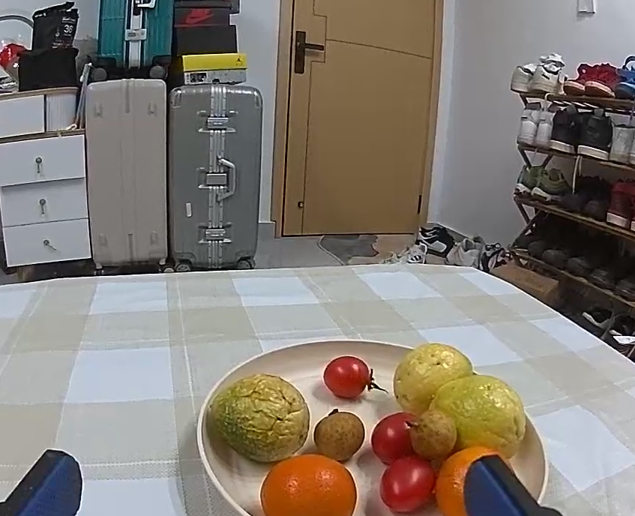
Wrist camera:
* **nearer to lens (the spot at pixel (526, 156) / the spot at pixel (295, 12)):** the spot at pixel (526, 156)
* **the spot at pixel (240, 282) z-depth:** 0.50 metres
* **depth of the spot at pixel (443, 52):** 2.44 metres
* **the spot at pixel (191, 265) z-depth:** 1.77 metres
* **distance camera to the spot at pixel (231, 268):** 1.82 metres
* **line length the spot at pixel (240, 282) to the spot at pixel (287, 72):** 1.94 metres
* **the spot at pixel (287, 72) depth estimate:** 2.19 metres
